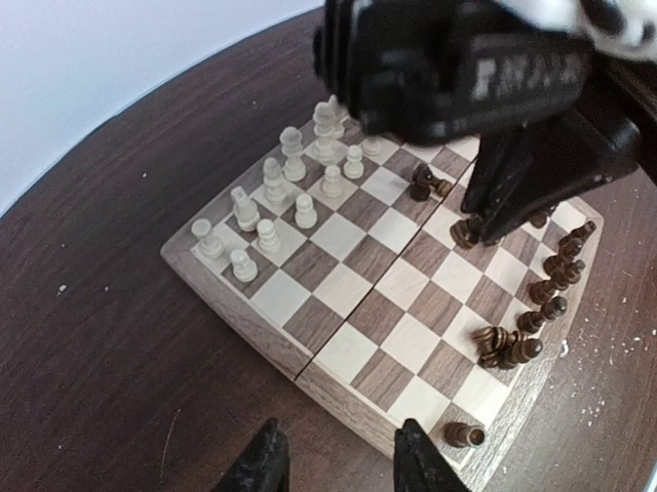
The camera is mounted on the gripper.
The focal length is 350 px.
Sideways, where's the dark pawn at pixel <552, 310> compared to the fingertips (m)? Right: 0.132m.
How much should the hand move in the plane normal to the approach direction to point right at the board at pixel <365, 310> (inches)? Right: 0.6in, down: 1.5in.
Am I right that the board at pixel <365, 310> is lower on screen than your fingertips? No.
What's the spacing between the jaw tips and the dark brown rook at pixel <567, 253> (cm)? 21.7cm.
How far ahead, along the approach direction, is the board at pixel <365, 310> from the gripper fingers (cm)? 12.9cm.
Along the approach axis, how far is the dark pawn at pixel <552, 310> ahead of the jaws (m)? 0.094m.
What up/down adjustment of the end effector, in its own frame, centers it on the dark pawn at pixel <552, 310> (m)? Down: 0.021m.
